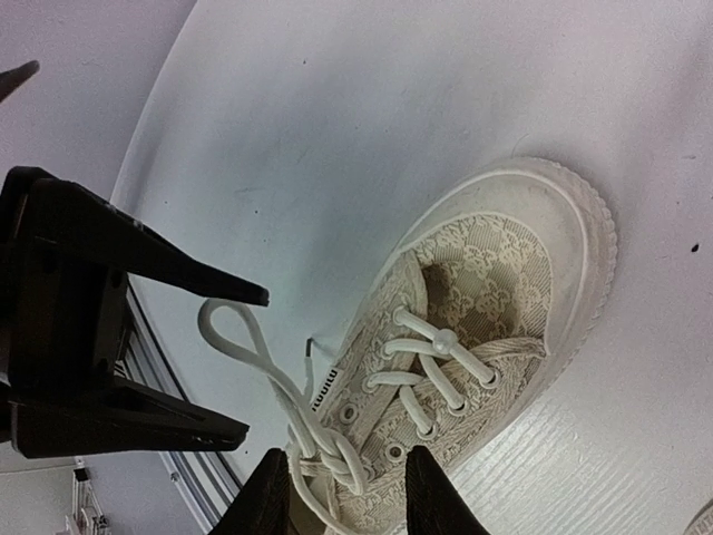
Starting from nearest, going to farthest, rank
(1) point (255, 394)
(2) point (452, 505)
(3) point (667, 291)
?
(2) point (452, 505)
(3) point (667, 291)
(1) point (255, 394)

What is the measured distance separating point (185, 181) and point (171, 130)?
0.098 m

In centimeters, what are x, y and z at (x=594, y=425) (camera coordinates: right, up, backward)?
(11.6, -7.4, -14.6)

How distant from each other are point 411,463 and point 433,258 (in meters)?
0.090

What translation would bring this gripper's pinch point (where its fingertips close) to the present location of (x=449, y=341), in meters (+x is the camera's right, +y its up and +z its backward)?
(0.035, 0.024, -0.043)

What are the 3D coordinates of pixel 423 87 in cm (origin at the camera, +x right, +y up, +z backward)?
(4.6, 11.2, -21.6)

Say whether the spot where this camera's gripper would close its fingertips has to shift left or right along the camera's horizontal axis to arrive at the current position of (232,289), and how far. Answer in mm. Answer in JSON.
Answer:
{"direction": "left", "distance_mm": 39}

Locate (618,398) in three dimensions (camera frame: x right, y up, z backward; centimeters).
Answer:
(12.5, -6.0, -14.1)

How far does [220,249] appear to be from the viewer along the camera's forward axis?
12.93 inches

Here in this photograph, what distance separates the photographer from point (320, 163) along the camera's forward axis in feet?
0.860

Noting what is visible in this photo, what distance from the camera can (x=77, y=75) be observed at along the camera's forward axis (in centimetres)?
41.6

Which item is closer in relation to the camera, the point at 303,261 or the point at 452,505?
the point at 452,505

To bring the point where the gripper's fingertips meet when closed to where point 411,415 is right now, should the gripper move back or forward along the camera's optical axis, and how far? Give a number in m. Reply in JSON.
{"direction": "forward", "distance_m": 0.045}

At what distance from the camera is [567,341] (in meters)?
0.125

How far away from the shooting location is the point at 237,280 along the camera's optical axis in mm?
119

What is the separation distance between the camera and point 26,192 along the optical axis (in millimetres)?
94

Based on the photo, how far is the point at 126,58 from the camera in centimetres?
45.0

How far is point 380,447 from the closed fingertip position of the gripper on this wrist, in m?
0.053

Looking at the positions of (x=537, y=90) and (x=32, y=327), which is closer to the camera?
(x=32, y=327)

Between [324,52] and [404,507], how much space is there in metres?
0.304

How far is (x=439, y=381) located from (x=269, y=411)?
18.2cm

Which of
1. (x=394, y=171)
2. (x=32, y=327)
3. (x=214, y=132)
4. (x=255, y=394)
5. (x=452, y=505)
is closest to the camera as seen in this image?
(x=452, y=505)

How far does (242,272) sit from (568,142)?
252 millimetres

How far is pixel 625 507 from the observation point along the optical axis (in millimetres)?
128

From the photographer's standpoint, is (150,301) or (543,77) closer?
(543,77)

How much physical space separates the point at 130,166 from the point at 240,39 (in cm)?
27.7

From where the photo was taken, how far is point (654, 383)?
0.429 ft
